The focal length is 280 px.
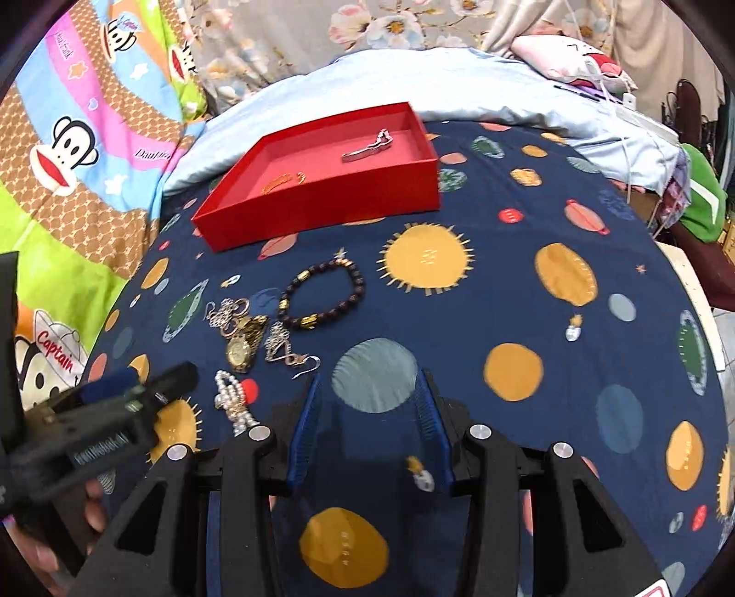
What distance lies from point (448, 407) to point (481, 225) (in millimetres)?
172

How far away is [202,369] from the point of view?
0.189 m

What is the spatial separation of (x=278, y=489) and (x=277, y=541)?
0.304 ft

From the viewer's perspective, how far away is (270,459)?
2.79 inches

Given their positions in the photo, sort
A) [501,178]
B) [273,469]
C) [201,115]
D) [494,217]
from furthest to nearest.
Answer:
1. [201,115]
2. [501,178]
3. [494,217]
4. [273,469]

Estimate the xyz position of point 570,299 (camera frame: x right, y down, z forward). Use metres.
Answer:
(0.136, -0.007, 0.158)

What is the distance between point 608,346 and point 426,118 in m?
0.392

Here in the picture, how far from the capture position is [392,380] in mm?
157

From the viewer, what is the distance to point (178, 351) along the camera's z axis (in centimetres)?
20.6

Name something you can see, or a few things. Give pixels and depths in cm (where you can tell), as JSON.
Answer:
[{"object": "bead bracelet", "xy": [321, 294]}, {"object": "planet-print cloth", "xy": [528, 294], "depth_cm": 16.8}, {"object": "gold chain", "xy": [282, 180]}, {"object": "red tray", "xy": [321, 202], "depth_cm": 22.8}]

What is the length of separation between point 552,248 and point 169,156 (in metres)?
0.761

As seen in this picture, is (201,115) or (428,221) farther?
(201,115)

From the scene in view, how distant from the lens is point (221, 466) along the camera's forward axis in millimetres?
67

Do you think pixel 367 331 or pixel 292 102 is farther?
pixel 292 102

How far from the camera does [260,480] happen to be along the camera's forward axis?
0.062 m

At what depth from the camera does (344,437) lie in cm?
14.3

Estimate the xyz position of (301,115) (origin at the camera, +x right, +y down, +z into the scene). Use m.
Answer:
(-0.130, -0.370, 0.441)

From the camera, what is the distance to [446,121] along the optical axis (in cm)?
35.6
